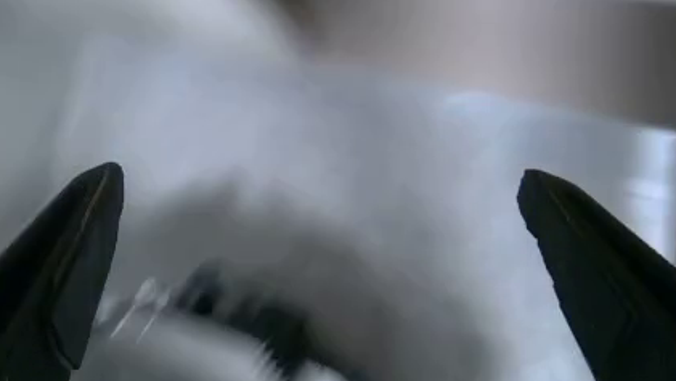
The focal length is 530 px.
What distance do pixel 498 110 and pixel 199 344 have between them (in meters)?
0.477

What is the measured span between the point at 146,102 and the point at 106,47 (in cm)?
11.9

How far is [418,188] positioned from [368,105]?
0.135 metres

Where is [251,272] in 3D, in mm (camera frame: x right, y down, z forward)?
(-129, 122, 768)

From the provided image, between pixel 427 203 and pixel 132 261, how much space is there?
0.465m

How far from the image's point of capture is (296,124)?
76.0 centimetres

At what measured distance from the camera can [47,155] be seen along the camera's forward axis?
832 mm

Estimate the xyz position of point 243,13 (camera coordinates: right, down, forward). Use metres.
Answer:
(-0.091, -0.169, 0.498)

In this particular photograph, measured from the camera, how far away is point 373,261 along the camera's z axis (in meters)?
0.739

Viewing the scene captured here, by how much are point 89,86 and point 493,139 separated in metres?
0.632

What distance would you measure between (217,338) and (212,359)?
2.2 centimetres

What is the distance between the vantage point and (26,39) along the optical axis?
0.736m

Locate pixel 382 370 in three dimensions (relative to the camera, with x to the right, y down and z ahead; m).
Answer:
(0.061, 0.252, 0.739)

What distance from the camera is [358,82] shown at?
2.444ft

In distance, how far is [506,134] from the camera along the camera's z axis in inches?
27.89

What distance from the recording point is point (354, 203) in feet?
2.442

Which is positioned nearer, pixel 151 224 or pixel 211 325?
pixel 211 325

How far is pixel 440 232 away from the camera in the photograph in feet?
2.374

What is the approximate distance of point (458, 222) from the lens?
0.720 meters
